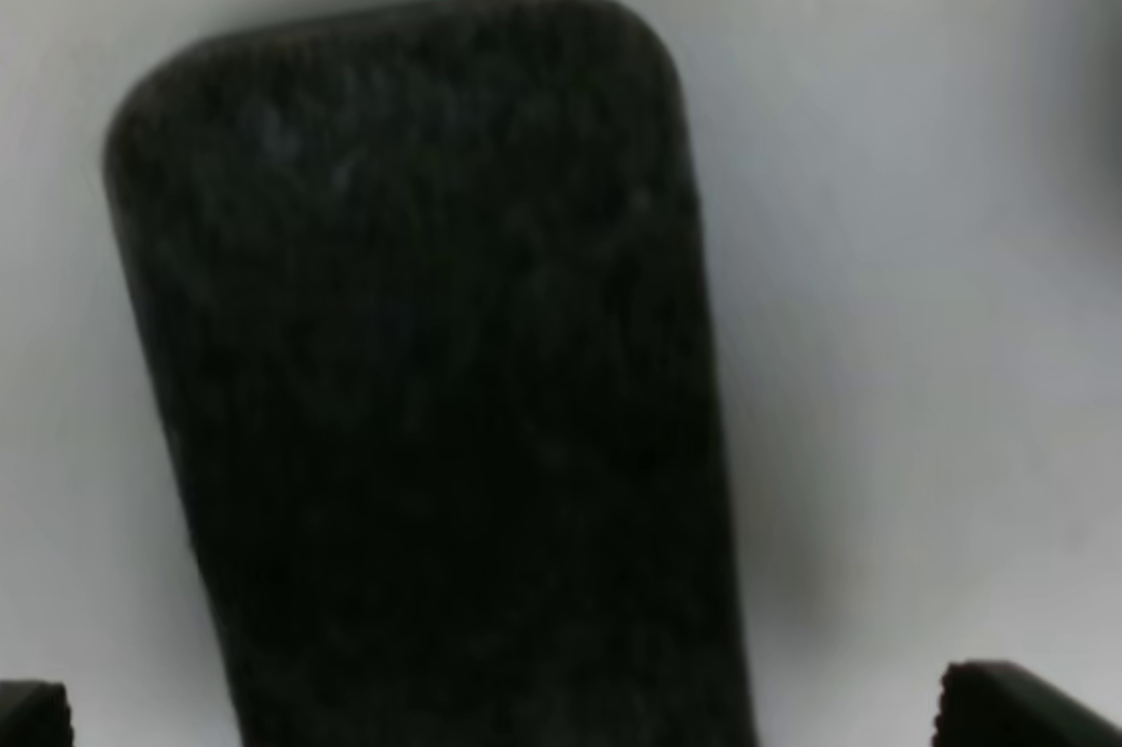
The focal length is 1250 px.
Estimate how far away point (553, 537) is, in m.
0.122
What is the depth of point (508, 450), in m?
0.119
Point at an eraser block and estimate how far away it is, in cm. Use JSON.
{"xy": [442, 442], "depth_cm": 11.9}
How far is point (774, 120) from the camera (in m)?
0.127
